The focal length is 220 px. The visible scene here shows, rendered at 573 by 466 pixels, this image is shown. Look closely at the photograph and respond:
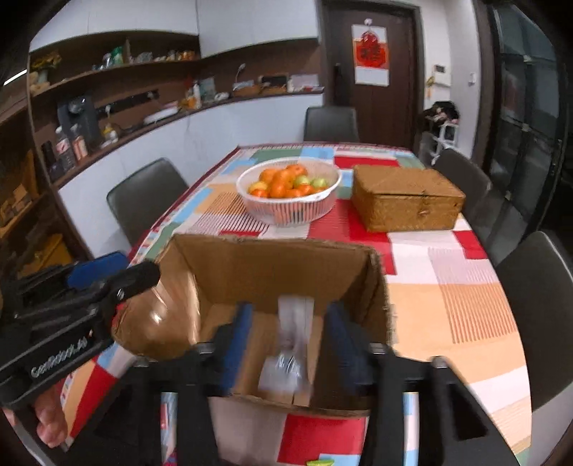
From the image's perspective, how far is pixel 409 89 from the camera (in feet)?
5.076

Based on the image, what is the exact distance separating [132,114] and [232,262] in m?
1.714

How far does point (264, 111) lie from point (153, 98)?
3.179 feet

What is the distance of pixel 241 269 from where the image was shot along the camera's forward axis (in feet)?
0.837

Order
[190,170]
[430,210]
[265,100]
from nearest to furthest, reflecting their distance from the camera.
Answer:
[430,210] → [190,170] → [265,100]

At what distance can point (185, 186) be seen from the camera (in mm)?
904

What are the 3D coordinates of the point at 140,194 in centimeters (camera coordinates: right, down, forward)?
(-59.5, -21.1, 71.9)

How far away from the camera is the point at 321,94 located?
1455mm

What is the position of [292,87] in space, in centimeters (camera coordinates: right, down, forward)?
(2.2, -142.8, 161.0)

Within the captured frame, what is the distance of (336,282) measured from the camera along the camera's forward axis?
0.240m

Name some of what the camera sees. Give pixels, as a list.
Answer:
- blurred clear-wrapped snack pack (290, 344)

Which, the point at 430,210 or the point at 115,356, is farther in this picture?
the point at 430,210

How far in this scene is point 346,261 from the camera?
216 mm

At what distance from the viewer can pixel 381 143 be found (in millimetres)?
2026

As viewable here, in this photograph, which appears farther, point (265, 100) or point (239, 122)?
point (239, 122)

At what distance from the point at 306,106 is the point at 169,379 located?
1.901m

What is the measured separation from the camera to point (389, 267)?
1.220 feet

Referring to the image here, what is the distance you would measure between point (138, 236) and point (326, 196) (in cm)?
71.1
